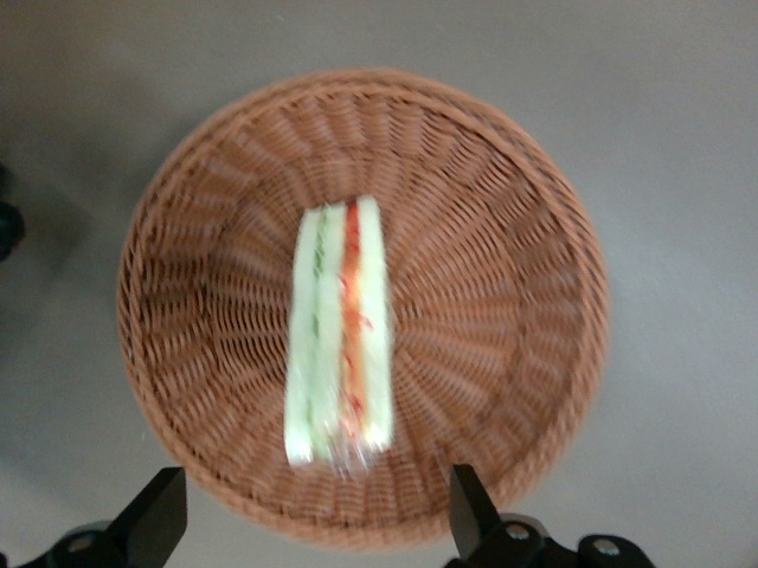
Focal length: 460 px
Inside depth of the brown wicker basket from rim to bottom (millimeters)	46
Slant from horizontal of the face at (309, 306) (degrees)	47
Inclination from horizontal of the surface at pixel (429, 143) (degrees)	59
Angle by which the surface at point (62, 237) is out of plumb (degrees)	90
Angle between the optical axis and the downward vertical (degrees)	10
